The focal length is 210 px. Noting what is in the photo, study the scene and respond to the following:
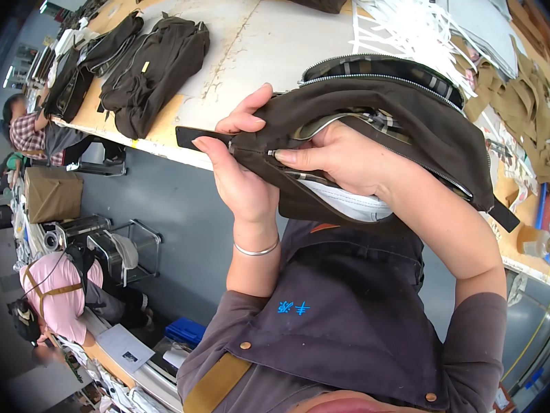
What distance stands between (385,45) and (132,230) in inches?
71.04

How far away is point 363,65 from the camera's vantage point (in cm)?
18.7

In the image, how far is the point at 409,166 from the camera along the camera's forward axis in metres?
0.161

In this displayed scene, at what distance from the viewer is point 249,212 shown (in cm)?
19.9

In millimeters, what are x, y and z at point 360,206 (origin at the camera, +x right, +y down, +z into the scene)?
(100, 0, 235)

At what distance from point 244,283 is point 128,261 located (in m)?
1.115

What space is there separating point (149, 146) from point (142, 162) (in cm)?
117.0

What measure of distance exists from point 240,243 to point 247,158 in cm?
10.7

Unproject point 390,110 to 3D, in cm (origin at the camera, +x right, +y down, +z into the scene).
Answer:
(10.7, -8.9, 16.1)

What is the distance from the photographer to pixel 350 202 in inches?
9.17

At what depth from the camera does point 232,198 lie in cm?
19.0

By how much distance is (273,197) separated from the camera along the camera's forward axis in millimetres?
230

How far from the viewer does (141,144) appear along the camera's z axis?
40.7 centimetres

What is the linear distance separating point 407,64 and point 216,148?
0.718 feet

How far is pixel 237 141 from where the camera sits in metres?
0.173

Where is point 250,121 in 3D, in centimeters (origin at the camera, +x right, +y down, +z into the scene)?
(-1.9, -6.6, 15.7)

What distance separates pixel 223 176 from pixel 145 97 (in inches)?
13.07

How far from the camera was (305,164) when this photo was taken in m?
0.189
